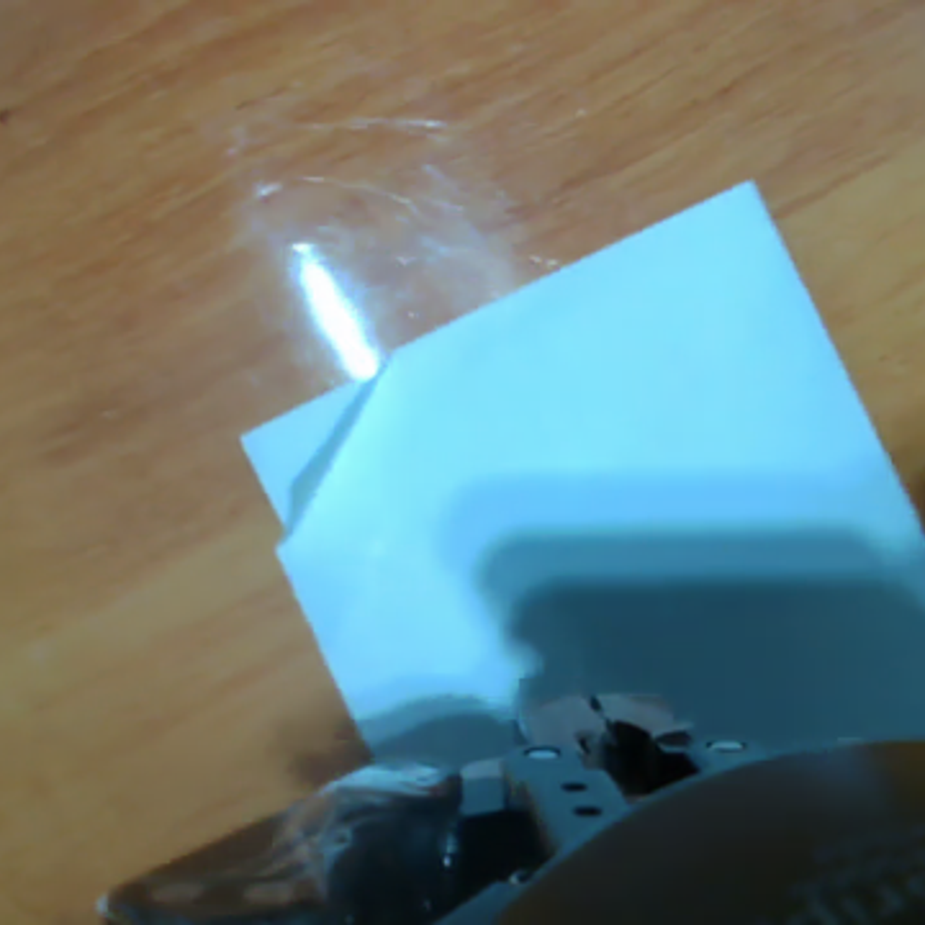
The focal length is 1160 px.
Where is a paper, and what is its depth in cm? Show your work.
Position in the image: (594, 510)
Endpoints: (356, 718), (888, 461)
Size in pixels = √((888 - 356)² + (718 - 461)²) = 591 px
Actual size ≈ 15.1 cm
Depth = focal length · actual size / size in pixels = 1160 · 15.1 / 591 = 29.6 cm
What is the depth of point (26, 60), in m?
0.304
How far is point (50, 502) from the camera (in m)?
0.308
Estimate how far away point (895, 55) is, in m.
0.295
